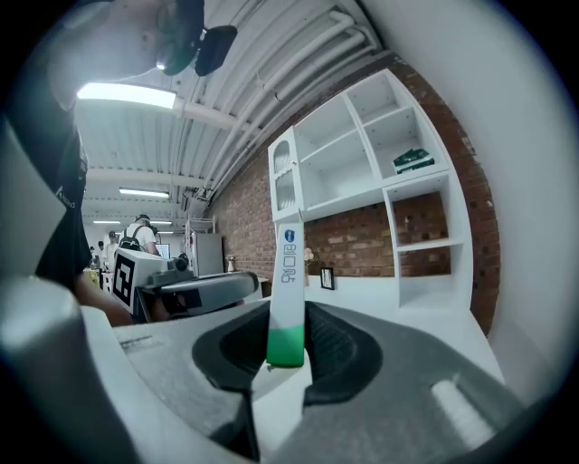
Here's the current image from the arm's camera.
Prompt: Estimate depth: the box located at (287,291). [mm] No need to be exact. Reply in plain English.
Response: I'd estimate 98 millimetres.

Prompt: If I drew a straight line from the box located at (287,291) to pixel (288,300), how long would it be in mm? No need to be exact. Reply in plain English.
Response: It comes to 7 millimetres.

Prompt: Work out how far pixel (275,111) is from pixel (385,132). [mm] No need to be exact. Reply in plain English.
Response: Estimated: 1416 millimetres.

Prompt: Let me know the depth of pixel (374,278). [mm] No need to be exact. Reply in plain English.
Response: It's 714 millimetres away.

